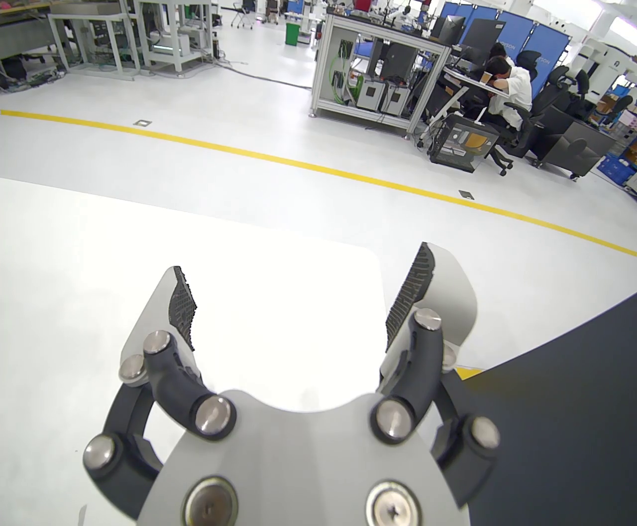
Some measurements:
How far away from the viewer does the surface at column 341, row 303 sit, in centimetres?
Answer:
36.7cm, roughly.
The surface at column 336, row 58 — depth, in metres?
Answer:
2.288m or so.
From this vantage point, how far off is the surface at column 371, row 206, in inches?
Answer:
I'd say 66.6in.
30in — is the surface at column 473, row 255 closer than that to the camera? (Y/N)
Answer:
N
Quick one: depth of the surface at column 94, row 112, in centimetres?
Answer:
Looks like 207.6cm.
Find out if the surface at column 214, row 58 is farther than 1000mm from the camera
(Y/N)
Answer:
Y
